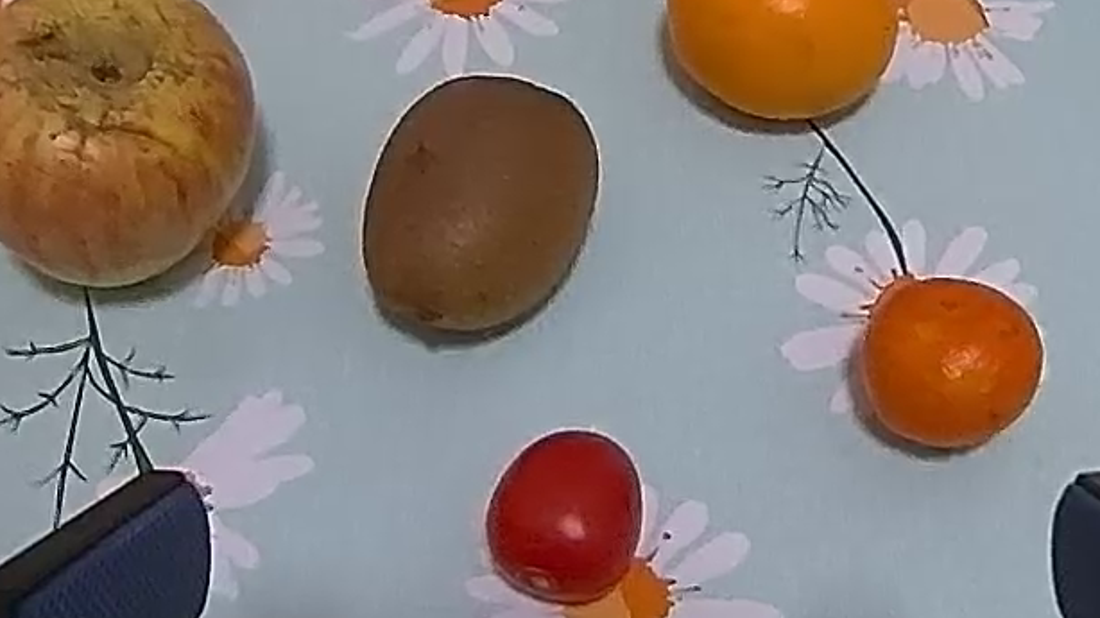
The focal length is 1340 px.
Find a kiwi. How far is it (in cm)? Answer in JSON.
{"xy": [481, 194], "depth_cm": 28.7}
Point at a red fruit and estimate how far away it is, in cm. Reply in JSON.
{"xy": [570, 502], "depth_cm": 25.3}
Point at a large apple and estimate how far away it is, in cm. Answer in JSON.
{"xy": [103, 113], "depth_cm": 27.0}
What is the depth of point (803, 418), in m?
0.29
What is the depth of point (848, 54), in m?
0.32
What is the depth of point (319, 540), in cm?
27.1
